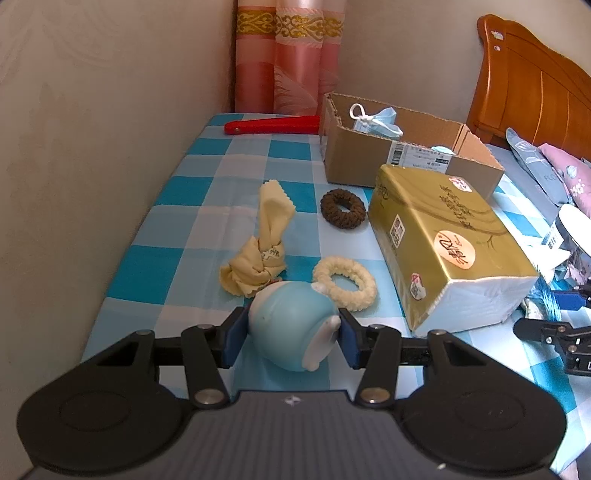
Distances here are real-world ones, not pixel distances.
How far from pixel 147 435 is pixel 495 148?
4.314ft

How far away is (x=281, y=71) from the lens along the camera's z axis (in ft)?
1.616

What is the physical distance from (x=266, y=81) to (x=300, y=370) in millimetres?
593

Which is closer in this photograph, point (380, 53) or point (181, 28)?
point (181, 28)

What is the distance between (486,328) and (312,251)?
159 mm

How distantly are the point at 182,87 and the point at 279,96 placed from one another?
280mm

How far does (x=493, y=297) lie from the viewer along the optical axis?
14.9cm

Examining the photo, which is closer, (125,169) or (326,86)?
(125,169)

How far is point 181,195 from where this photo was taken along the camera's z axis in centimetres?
27.1

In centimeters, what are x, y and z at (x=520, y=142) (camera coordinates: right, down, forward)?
(93.8, -41.1, 83.6)

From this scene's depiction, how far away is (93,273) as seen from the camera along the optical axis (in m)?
0.160

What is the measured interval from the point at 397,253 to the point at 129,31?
0.907ft

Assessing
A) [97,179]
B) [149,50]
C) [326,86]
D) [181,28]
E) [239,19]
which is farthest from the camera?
[326,86]

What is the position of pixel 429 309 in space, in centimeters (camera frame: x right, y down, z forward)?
(8.0, 4.1, 15.0)

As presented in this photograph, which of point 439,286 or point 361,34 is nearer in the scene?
point 439,286

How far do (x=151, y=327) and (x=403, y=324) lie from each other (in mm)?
171

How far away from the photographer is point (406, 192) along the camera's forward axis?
0.633ft

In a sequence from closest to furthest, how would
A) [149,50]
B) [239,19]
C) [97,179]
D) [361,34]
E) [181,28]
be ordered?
1. [97,179]
2. [149,50]
3. [181,28]
4. [239,19]
5. [361,34]

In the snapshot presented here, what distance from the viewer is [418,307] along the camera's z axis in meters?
0.164

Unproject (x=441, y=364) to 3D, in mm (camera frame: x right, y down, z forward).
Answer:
(43, 36, 68)

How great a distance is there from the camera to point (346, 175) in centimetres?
29.7

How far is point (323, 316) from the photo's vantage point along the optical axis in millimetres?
126

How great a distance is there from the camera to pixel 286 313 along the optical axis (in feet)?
0.406
